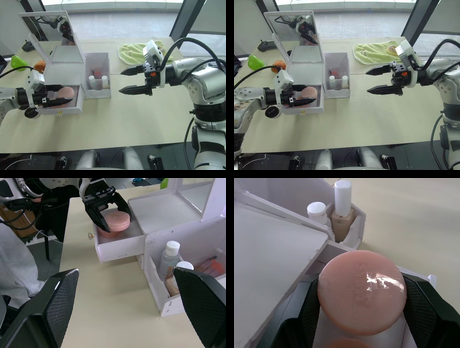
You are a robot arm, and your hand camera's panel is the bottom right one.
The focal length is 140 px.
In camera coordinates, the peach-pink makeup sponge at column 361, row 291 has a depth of 8.3 centimeters.
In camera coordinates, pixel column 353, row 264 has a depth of 9.1 centimeters.
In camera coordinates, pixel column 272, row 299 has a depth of 9.1 centimeters.
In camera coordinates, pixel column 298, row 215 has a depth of 14.6 centimeters.
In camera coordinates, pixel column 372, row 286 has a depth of 8.4 centimeters.
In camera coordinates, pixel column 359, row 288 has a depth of 8.4 centimeters.
